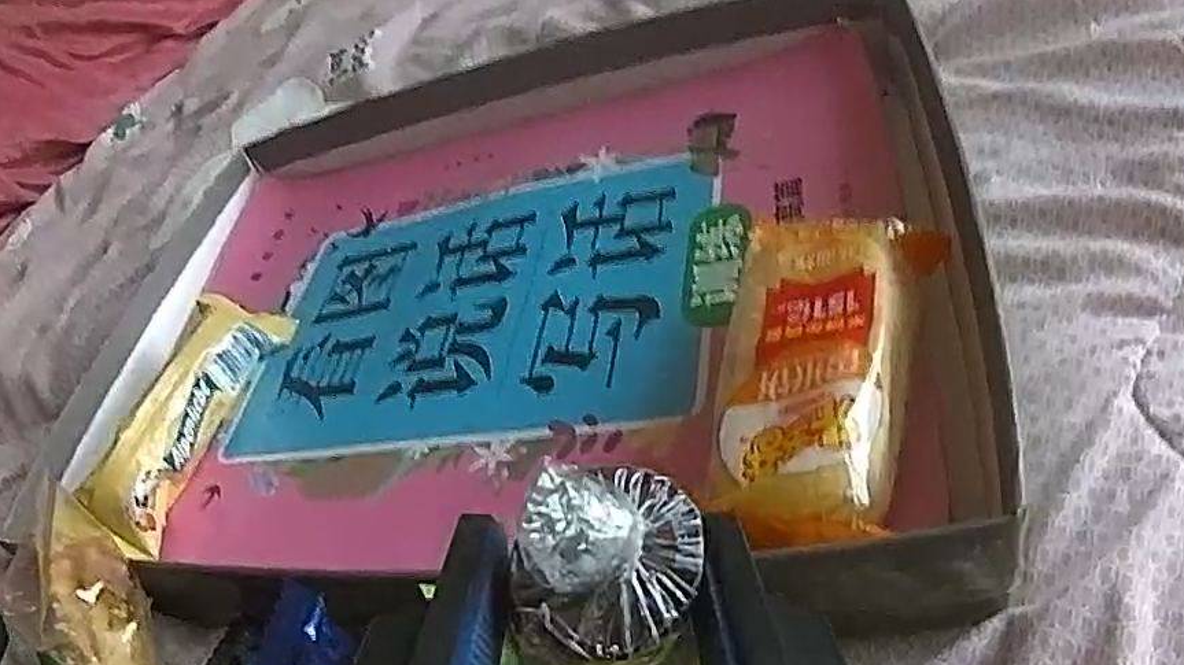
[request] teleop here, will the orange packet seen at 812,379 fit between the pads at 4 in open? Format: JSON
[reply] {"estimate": true}
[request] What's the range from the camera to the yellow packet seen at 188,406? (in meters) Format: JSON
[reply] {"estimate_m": 0.256}
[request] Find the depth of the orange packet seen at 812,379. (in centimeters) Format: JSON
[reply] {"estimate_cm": 16.4}
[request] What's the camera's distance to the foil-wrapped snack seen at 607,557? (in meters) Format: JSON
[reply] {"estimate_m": 0.100}
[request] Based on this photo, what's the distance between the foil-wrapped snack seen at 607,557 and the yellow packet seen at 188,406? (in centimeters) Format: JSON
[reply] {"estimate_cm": 20.9}
